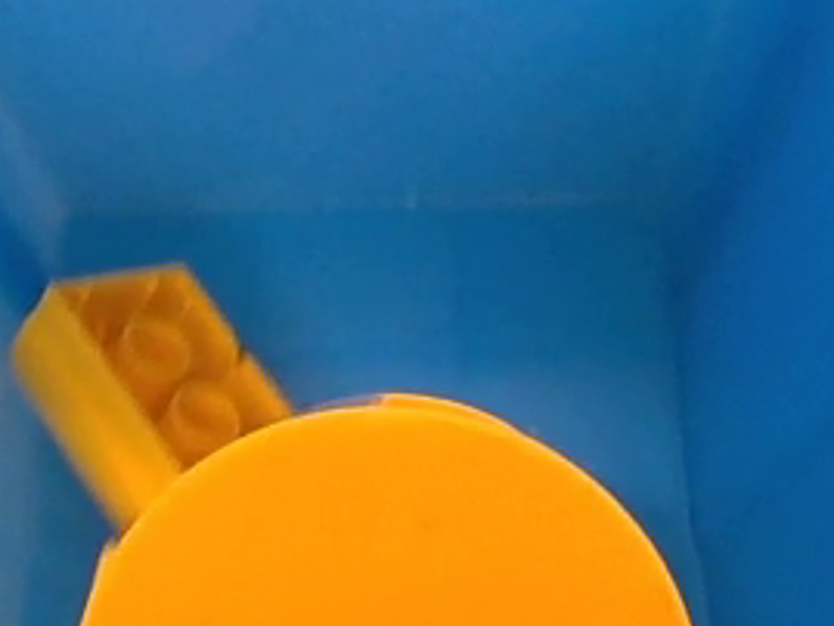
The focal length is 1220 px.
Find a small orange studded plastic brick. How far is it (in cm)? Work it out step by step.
Location: (131, 364)
Opposite edges: (53, 430), (221, 314)
Span in pixels = sqrt((221 - 53)^2 + (430 - 314)^2) = 204 px
Physical span ≈ 3.6 cm
Depth = focal length * physical span / span in pixels = 1220 * 3.6 / 204 = 21.5 cm
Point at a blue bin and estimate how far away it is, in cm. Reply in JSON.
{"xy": [525, 44], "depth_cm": 19.3}
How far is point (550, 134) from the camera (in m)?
0.216
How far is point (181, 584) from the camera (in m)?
0.079
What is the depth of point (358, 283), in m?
0.240
